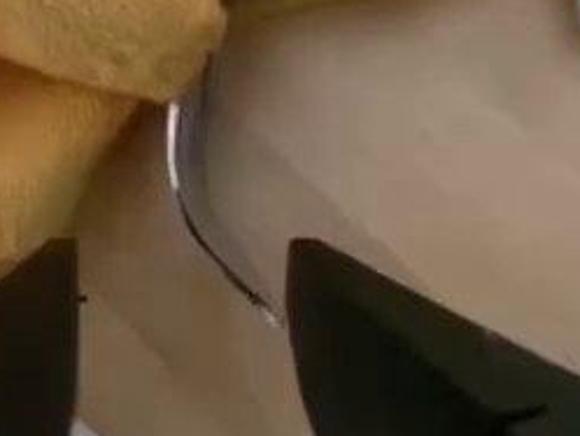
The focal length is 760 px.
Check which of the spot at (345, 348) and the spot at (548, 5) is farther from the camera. The spot at (548, 5).
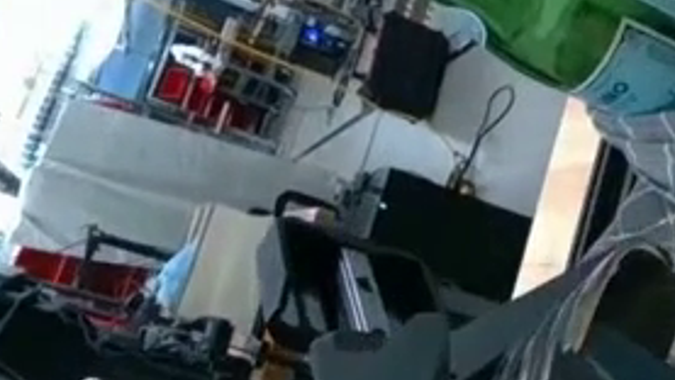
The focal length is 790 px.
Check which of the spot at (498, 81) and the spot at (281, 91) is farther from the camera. The spot at (281, 91).
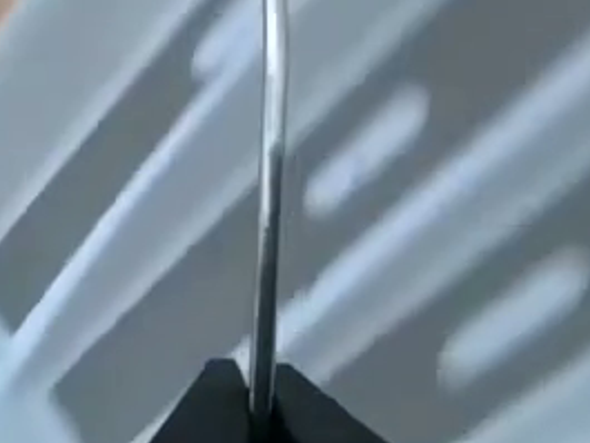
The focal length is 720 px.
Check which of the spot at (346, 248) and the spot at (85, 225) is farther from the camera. The spot at (85, 225).
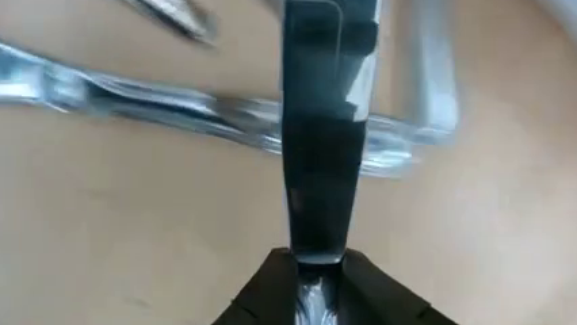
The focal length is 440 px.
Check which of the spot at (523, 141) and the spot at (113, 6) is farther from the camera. The spot at (523, 141).
